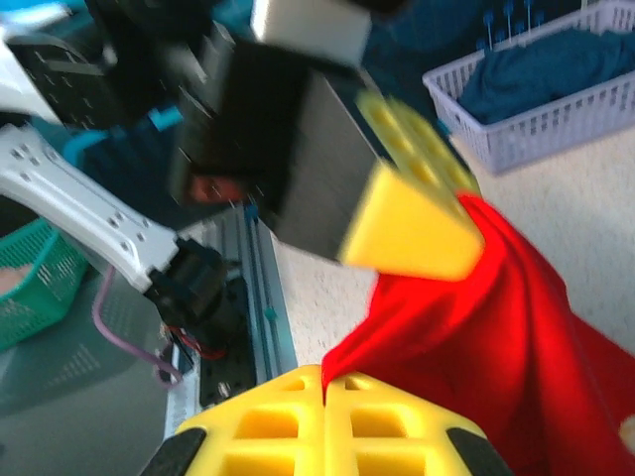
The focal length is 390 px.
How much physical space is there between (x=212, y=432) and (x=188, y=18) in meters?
0.169

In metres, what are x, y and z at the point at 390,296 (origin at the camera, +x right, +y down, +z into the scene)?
(0.022, 0.017, 0.120)

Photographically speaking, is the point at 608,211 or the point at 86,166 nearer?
the point at 608,211

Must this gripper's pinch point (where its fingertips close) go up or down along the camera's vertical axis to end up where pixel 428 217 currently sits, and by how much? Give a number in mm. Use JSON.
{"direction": "up", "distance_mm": 41}

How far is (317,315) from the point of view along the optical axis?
49.1cm

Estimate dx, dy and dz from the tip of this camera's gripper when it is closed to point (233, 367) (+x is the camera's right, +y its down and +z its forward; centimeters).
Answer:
(-10.5, 11.8, 37.8)

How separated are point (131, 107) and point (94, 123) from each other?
0.093 feet

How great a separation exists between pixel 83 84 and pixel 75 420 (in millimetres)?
490

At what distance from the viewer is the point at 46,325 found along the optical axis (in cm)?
67.5

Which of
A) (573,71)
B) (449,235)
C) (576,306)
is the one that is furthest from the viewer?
(573,71)

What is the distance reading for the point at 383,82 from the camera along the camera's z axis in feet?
0.483

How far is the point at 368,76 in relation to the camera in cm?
14.4

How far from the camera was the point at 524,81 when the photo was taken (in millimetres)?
597

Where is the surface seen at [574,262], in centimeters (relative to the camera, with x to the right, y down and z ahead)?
(27.6, 2.2, 41.4)

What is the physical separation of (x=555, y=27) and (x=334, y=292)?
59.4 centimetres

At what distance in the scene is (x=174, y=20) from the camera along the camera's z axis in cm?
16.6

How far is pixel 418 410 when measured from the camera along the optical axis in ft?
0.225

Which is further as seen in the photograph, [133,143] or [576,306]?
[133,143]

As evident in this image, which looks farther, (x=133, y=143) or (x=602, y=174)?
(x=133, y=143)

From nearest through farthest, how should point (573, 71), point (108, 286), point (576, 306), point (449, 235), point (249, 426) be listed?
point (249, 426) → point (449, 235) → point (576, 306) → point (108, 286) → point (573, 71)

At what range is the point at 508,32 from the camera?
0.680 metres

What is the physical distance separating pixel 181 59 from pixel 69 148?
58.5 centimetres

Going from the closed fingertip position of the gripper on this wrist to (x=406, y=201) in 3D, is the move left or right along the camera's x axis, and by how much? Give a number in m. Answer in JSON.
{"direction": "right", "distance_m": 0.022}

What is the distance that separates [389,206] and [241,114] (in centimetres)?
5.9

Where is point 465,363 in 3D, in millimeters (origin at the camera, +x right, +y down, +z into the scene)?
(44, 37, 117)

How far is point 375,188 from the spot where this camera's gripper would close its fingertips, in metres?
0.053

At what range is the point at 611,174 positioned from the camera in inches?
18.96
